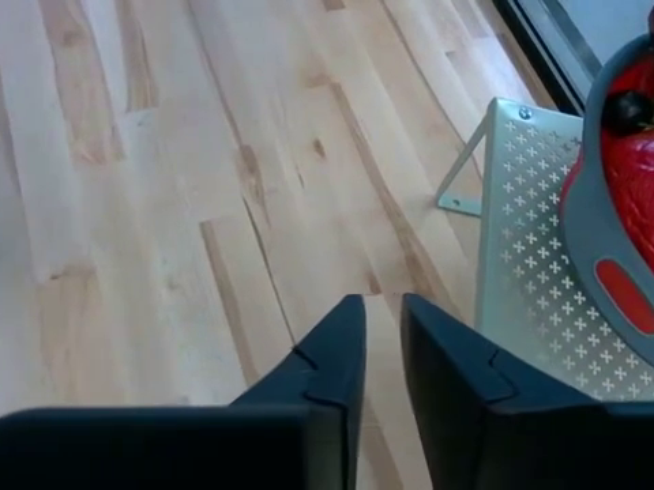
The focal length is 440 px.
Can you tell how far point column 627, row 360 is from the camera?
Answer:
9.7 inches
Can you tell how far the bowl @ column 624, row 291 is from the camera?
Answer:
6.8 inches
I'd like to know which is nearer the camera: point column 55, row 178 or point column 641, row 399.
Answer:
point column 641, row 399
Tell me how far into the scene point column 427, row 67 sits, measured from the camera.
Answer:
18.9 inches
Estimate the real-world distance between point column 371, row 120 and the bowl @ column 624, row 291.
Answer:
12.6 inches
Depth check: is point column 120, row 309 in front of point column 371, row 120 from the camera's point of view?
Answer:
yep
